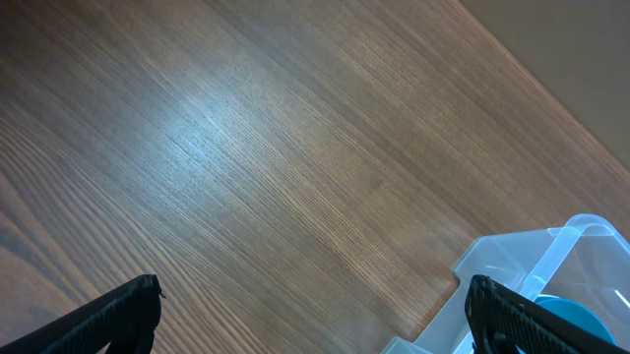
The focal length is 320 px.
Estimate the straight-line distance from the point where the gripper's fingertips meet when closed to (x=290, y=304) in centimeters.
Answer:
26.9

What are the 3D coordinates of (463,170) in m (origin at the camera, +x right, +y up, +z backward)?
(0.188, 0.009, -0.408)

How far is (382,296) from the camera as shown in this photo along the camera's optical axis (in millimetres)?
363

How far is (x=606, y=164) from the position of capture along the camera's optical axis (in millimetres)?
453

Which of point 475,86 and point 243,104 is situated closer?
point 243,104

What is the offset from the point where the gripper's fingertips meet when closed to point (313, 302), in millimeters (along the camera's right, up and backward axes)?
(-2, -102, -252)

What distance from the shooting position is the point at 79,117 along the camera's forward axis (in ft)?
1.093

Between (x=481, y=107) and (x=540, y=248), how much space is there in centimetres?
22.0

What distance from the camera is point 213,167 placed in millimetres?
351

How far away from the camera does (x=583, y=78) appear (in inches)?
18.50

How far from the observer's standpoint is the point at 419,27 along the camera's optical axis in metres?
0.432

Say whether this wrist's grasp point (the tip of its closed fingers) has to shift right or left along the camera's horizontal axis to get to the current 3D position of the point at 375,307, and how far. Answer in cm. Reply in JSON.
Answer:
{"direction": "right", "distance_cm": 6.8}

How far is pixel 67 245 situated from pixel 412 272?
1.205 feet

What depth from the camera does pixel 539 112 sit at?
0.446 metres

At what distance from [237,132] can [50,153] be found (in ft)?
0.618

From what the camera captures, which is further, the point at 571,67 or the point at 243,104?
the point at 571,67

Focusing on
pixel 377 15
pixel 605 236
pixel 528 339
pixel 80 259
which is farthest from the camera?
pixel 377 15

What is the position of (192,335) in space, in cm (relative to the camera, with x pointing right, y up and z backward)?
(-12.5, -16.0, -32.0)

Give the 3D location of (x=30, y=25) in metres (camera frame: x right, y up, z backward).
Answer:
(-0.306, 0.164, -0.339)

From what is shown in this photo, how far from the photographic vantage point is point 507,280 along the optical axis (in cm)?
30.1

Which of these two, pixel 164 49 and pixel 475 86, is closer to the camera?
pixel 164 49

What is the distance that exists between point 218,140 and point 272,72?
0.343 feet

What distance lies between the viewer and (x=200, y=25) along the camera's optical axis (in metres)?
0.374

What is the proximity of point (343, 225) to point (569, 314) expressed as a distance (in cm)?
25.8

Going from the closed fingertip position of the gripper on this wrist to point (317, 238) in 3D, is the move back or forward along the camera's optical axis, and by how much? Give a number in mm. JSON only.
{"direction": "forward", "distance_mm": 264}

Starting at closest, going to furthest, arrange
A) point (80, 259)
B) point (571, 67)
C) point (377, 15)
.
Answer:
point (80, 259) → point (377, 15) → point (571, 67)

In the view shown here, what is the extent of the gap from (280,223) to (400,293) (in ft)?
0.526
